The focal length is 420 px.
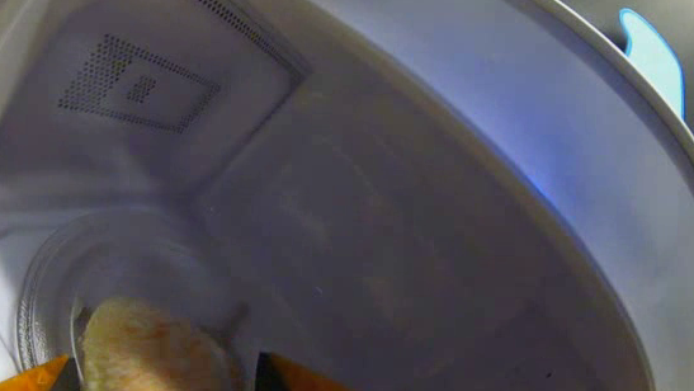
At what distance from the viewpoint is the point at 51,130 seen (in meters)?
0.143

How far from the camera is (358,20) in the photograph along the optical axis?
67 mm

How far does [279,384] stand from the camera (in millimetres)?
113

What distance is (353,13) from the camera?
67 mm

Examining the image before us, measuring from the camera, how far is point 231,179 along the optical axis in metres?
0.296

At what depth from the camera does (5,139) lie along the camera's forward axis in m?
0.123

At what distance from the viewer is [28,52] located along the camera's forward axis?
0.104 m
